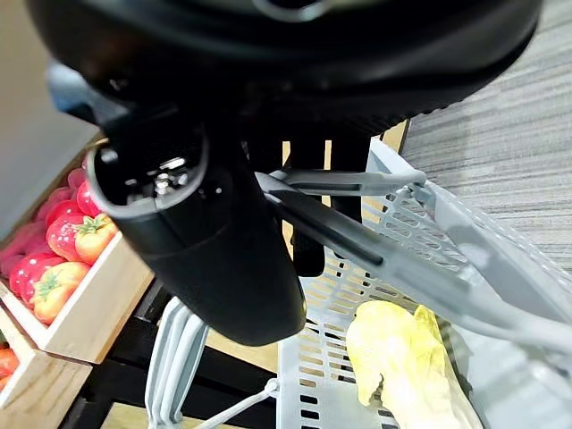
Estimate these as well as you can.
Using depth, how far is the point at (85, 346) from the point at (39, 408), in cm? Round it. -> 7cm
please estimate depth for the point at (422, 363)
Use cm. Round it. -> 26cm
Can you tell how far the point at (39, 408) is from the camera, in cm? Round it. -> 26cm
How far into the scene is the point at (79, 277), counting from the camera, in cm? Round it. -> 31cm
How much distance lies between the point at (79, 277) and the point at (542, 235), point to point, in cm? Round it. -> 85cm
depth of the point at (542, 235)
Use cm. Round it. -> 59cm
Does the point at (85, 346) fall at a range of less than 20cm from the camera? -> no
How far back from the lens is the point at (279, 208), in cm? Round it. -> 8cm
